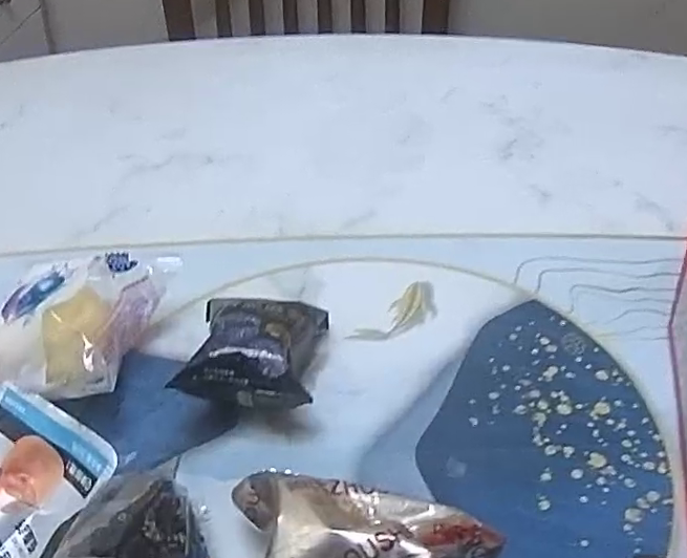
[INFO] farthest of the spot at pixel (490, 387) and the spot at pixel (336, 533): spot at pixel (490, 387)
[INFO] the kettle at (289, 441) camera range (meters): not visible
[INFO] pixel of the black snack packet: (250, 355)
